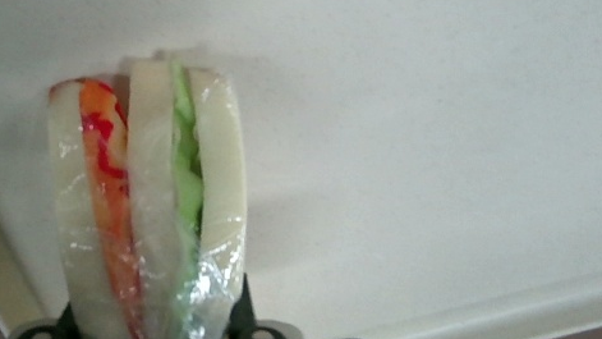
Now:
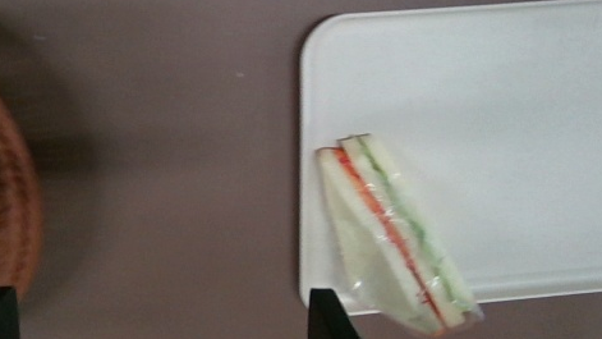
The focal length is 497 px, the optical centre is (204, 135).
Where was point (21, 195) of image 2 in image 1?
out of view
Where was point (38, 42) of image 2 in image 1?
out of view
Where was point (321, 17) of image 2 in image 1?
out of view
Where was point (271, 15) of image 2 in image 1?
out of view
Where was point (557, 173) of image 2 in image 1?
out of view
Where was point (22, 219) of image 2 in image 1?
out of view
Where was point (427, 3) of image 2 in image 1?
out of view
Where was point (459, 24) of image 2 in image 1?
out of view
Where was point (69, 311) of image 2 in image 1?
out of view
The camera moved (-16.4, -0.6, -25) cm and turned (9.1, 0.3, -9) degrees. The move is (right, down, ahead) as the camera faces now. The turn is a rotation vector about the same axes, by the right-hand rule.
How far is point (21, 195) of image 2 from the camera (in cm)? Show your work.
Same point in image 1: out of view, so can't triangulate
Depth ≈ 33.8 cm
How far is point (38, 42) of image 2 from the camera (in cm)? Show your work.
Same point in image 1: out of view, so can't triangulate
Depth ≈ 35.4 cm
